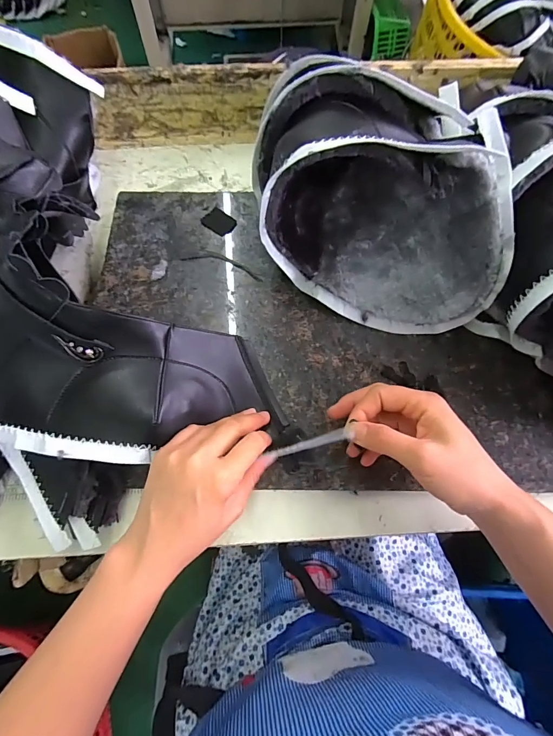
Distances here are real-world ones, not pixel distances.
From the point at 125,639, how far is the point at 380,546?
1.004ft

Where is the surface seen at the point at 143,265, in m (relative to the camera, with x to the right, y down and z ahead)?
(-0.154, -0.119, 0.432)

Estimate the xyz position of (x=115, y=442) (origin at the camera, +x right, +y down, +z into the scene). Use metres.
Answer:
(-0.134, 0.062, 0.312)

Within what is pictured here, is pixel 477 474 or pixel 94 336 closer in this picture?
pixel 477 474

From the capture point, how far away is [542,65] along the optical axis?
42.4 centimetres

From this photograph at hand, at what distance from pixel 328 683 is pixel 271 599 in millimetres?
173

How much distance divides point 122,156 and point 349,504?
1.743ft

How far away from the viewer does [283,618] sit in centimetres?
40.6

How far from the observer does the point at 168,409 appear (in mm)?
323

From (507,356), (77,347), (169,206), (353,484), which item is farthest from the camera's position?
(169,206)

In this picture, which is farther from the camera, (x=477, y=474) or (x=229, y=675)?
(x=229, y=675)

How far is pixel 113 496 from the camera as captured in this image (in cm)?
34.5

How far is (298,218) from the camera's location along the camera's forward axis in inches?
15.48

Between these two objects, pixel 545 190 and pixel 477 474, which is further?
pixel 545 190

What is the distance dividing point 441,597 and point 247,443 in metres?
0.338

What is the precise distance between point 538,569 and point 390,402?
156 millimetres

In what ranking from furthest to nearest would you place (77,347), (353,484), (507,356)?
(507,356), (353,484), (77,347)

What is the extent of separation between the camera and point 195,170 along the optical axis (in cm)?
50.6

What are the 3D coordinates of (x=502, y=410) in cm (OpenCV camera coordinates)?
(22.7, 4.3, 37.5)

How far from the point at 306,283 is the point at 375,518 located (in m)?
0.251

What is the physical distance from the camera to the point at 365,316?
40.1 cm

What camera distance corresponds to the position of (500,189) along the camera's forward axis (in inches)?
12.21

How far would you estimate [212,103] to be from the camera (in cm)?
49.6
